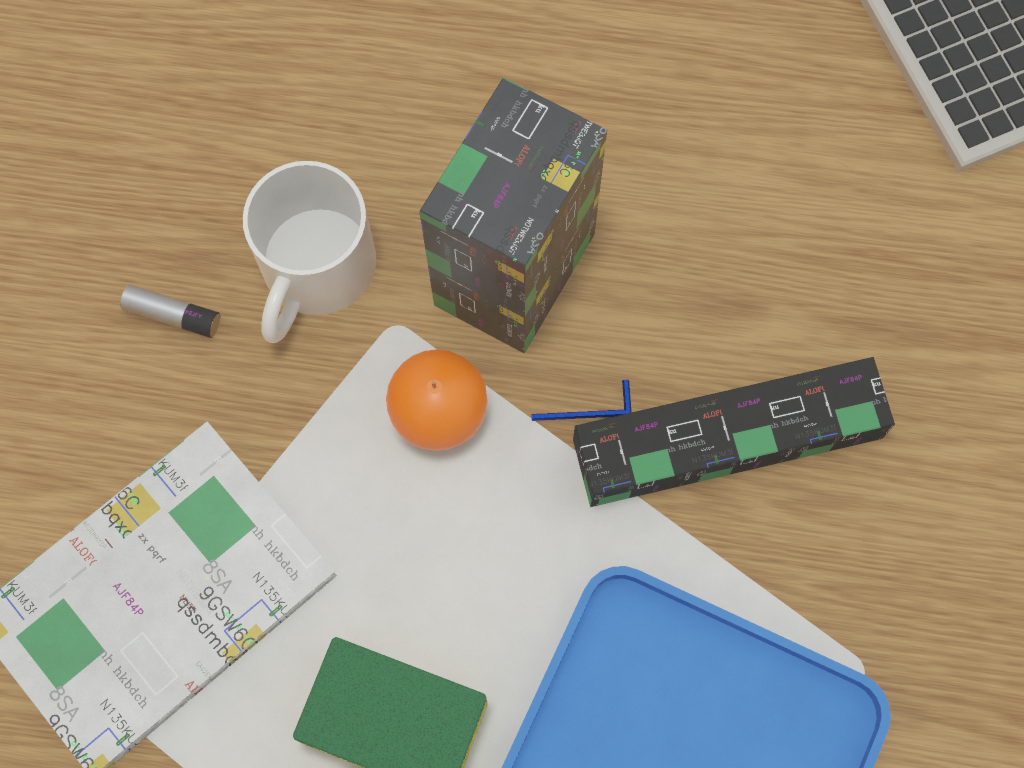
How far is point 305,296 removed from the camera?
102.5cm

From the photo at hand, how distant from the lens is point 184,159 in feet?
3.59

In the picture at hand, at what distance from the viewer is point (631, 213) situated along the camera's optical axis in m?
1.08

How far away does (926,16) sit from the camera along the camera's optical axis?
3.621ft

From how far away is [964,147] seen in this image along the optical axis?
1.08m

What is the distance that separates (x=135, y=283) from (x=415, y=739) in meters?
0.37

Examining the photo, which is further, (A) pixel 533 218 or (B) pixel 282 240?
(B) pixel 282 240

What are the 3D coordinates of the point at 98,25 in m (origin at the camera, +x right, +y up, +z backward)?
(-0.299, 0.259, -1.124)

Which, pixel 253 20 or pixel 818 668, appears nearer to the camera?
pixel 818 668

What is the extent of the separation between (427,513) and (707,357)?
0.22 metres

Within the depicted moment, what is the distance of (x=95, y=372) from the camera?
41.27 inches

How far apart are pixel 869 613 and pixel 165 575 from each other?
17.79 inches

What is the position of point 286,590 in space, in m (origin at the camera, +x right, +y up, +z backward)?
(-0.144, -0.131, -0.990)

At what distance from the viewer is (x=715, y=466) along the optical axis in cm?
98.9

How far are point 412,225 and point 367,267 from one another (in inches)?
2.23

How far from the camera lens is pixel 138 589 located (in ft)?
3.25

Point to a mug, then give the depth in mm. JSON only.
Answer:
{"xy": [308, 236], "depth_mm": 1072}
